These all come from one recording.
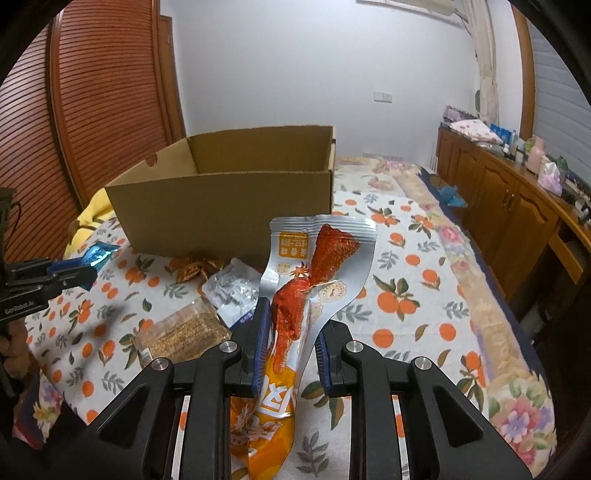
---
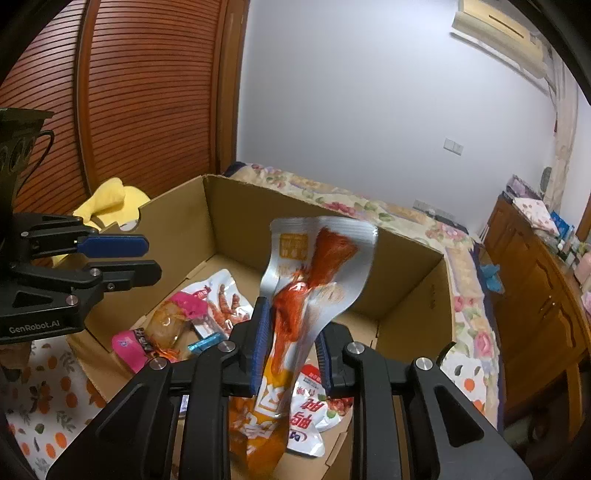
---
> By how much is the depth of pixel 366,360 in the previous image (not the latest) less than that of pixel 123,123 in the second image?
0.506 m
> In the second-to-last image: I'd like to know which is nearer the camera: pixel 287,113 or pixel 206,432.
pixel 206,432
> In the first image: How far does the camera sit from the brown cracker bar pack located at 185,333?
approx. 0.180 m
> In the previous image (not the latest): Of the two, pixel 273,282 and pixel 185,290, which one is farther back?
pixel 185,290
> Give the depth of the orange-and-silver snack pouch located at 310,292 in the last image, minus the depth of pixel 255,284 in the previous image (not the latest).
-0.123 m
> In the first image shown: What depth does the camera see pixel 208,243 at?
approx. 0.260 m
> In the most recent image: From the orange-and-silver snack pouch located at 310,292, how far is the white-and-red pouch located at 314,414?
approx. 0.140 m
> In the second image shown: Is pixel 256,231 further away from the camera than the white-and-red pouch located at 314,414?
yes
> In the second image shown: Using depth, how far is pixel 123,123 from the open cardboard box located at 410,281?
approx. 0.951 m
